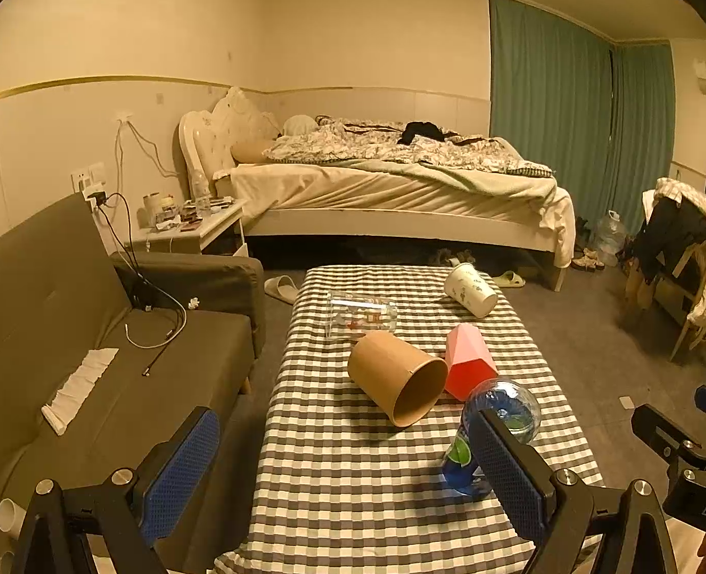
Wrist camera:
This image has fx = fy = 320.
> Could you tell me how far apart pixel (428, 428) and pixel (322, 70) really are, in cm?
304
> What's the depth of pixel (598, 296) in this frame, in cm?
164
> is pixel (242, 302) closer than 38 cm to the camera
True or false?
False.
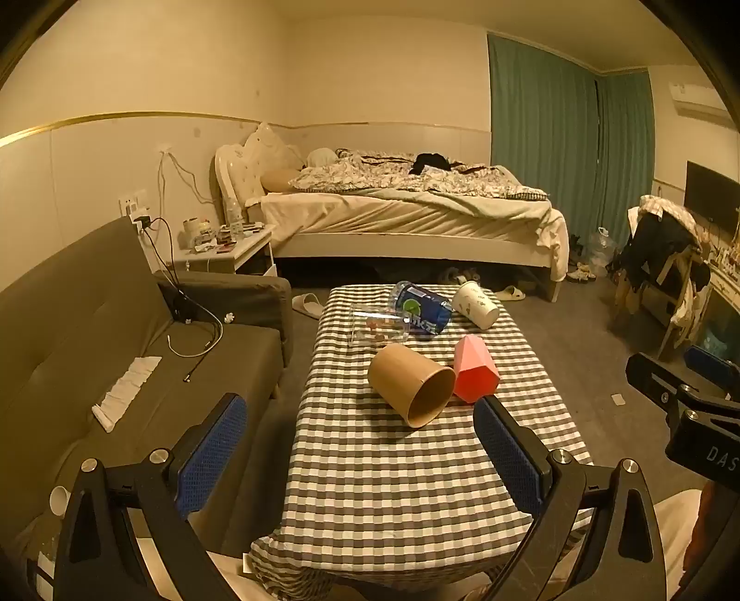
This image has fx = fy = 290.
> Could you tell me how far apart pixel (394, 139) and pixel (302, 153) really are, in cm?
96
> What's the depth of pixel (302, 153) in this frame, in cm?
257
> is pixel (394, 139) closer than 130 cm to the camera
True or false?
False.
